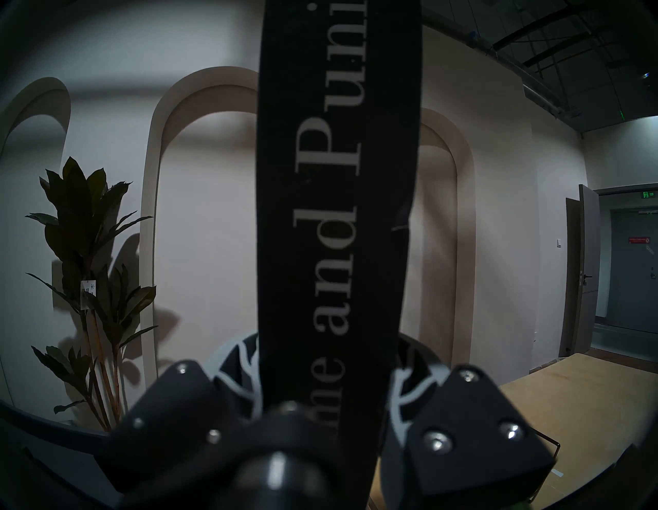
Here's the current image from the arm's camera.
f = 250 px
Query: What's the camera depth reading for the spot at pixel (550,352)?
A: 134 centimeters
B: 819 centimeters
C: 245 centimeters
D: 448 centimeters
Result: C
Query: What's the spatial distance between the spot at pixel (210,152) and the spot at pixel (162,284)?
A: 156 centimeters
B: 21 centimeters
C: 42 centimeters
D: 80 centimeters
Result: D
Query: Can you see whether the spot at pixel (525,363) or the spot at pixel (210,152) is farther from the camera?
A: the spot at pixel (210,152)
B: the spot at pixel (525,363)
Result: B
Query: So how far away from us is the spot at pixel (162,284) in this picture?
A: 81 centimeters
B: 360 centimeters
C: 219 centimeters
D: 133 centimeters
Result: D
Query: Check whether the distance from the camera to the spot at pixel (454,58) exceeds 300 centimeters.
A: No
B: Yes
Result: A
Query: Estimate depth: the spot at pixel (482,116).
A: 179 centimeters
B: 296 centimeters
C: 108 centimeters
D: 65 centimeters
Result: A
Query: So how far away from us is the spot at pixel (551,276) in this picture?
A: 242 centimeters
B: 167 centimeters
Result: A
